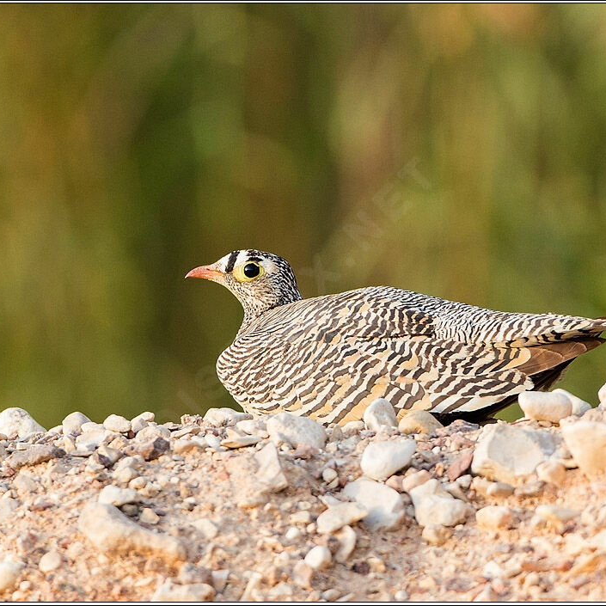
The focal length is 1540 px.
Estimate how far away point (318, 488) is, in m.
0.67
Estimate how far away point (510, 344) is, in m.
0.86
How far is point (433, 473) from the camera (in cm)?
67.7
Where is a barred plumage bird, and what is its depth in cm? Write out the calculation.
Location: (382, 349)
Edge pixels: (238, 334), (596, 345)
Size in pixels = √((596 − 238)² + (345 − 334)²) = 358 px
Actual size ≈ 20.5 cm
Depth = focal length × actual size ÷ size in pixels = 1540 × 20.5 ÷ 358 = 88.2 cm
